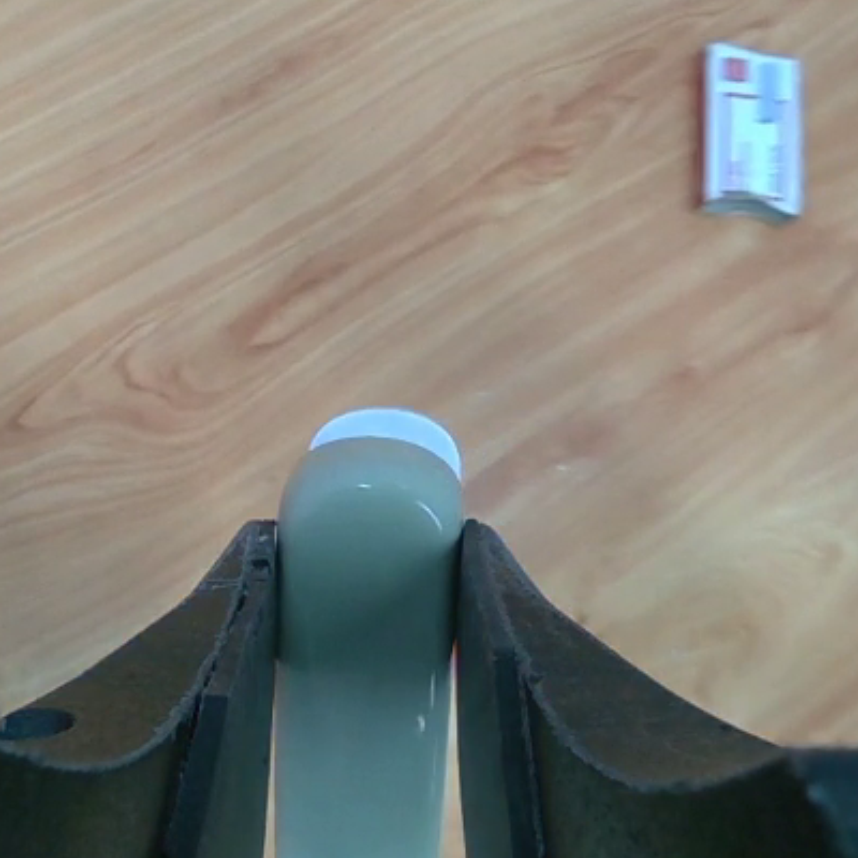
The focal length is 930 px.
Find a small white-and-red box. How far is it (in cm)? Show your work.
Location: (751, 80)
Opposite edges: (752, 215), (755, 52)
Apparent span = √((755 − 752)² + (215 − 52)²) = 163 px
Physical span ≈ 6.7 cm
Distance from the camera = focal length × physical span / apparent span = 930 × 6.7 / 163 = 38.2 cm
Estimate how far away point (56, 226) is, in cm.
33.0
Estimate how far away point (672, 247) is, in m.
0.366
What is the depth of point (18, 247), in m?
0.327
